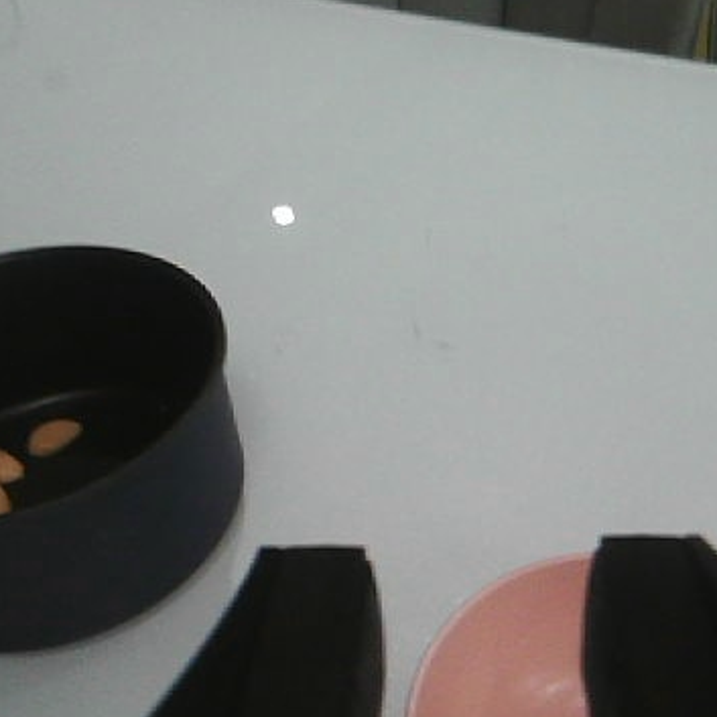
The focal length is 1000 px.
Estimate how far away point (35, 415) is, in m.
0.498
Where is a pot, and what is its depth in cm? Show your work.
Position in the image: (102, 340)
Opposite edges: (29, 250), (29, 648)
Size in pixels = 648 - 250 = 398 px
True size: about 17.9 cm
Depth = focal length * true size / size in pixels = 1000 * 17.9 / 398 = 45.0 cm
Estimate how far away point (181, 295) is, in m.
0.455
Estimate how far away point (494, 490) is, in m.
0.464
